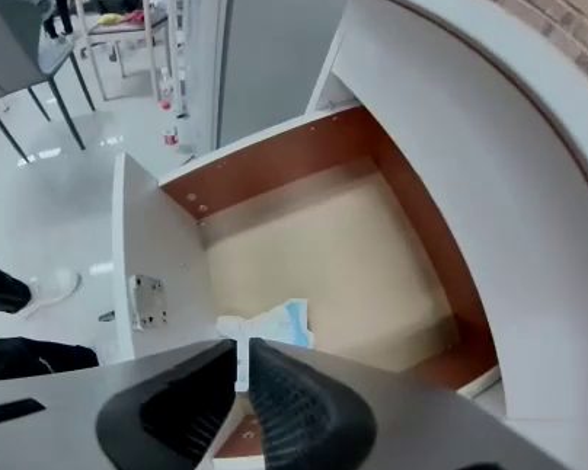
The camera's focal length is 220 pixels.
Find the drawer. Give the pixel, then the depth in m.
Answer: (147, 256), 0.18 metres
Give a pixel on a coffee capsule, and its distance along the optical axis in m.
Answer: I can't spot any coffee capsule.
